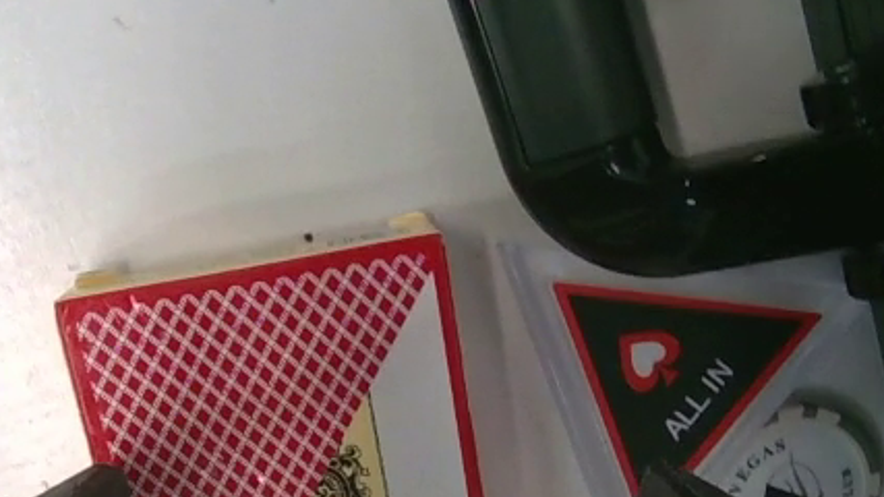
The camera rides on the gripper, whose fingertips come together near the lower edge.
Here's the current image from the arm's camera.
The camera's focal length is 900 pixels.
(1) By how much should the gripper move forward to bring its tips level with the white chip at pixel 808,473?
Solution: 1.9 cm.
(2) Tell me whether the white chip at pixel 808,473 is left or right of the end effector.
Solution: Right.
